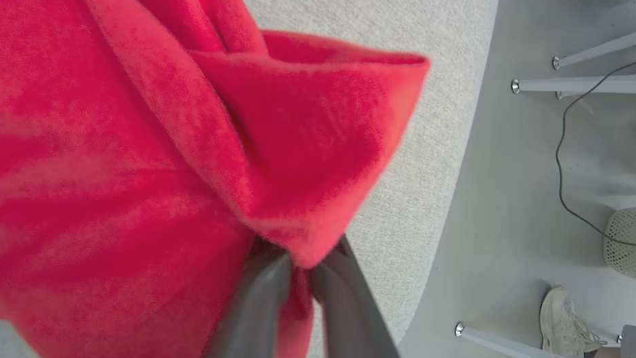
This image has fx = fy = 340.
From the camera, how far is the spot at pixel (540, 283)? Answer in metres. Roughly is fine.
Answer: ~1.24 metres.
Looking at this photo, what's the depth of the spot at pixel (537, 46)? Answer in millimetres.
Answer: ~1135 millimetres.
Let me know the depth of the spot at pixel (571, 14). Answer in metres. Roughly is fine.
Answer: ~1.22 metres.
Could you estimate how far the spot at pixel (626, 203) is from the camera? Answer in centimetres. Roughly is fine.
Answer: ~148 centimetres.
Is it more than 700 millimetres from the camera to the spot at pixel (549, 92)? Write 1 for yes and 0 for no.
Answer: 1
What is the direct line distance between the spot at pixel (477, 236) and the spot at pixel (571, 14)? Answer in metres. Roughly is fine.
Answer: ~0.88 metres.
